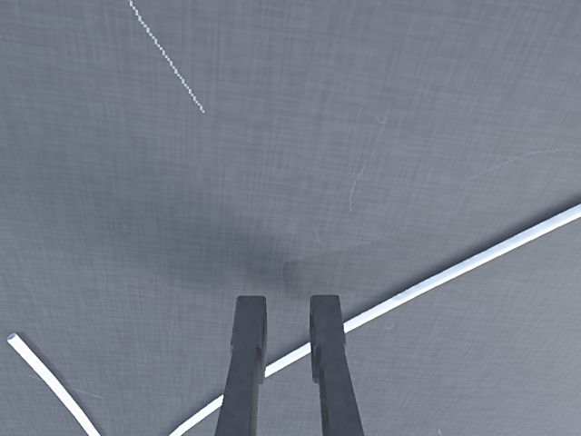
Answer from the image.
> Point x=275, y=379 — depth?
6.9 inches
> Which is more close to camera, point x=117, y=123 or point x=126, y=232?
point x=117, y=123
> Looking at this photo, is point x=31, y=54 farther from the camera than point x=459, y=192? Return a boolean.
false
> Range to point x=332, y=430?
3.5 inches
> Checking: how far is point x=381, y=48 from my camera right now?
3.8 inches
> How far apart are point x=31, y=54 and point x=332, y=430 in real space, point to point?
4.3 inches
